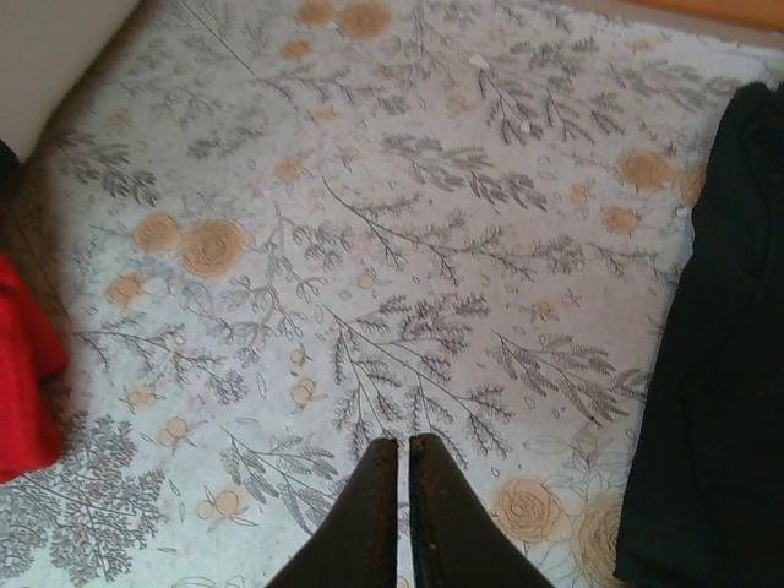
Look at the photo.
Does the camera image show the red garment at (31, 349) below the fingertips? No
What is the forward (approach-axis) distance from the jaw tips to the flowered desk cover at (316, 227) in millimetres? 198 millimeters
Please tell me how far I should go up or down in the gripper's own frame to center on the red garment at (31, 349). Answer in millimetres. 60 millimeters down
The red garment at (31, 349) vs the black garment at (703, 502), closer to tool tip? The black garment
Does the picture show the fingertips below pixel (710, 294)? Yes
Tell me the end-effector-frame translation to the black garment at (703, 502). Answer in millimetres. 126 millimeters to the right, then 92 millimeters down, then 66 millimeters forward
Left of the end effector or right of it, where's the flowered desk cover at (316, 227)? Left
